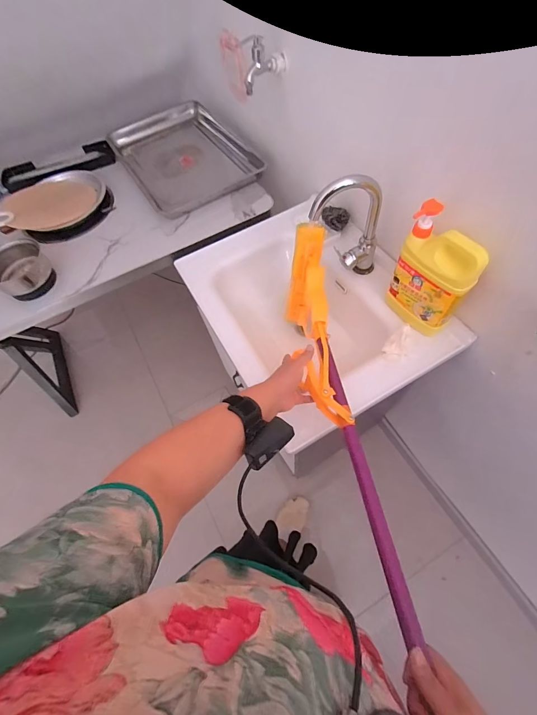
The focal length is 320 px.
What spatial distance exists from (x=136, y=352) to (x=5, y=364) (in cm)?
63.8

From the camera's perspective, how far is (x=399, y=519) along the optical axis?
127.0 cm

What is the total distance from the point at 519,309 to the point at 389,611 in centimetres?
119.1

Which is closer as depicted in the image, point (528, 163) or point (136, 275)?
point (528, 163)

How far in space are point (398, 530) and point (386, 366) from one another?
0.920 metres

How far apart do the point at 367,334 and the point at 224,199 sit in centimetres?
64.3

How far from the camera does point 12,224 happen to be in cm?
97.8

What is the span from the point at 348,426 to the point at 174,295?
1451 mm

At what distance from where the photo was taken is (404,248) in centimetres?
63.0

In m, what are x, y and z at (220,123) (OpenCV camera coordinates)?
(-0.182, -0.891, 1.221)

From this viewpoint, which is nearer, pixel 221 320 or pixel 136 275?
pixel 221 320

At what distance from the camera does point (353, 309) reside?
0.828 m

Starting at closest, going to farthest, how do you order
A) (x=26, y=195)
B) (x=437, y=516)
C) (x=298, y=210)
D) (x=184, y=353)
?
(x=298, y=210) < (x=26, y=195) < (x=437, y=516) < (x=184, y=353)

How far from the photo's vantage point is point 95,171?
1127 mm

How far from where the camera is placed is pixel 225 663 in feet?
0.599

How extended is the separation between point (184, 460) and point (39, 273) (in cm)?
83.9

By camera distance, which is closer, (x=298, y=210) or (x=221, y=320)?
(x=221, y=320)

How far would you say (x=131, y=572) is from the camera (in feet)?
0.679

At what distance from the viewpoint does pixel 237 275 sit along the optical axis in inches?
36.55

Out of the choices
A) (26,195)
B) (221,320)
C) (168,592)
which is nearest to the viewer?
(168,592)

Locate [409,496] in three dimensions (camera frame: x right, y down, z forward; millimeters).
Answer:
(552, 543, 1254)

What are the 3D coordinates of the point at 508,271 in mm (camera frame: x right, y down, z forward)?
(449, -161, 599)

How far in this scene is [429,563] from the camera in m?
1.202
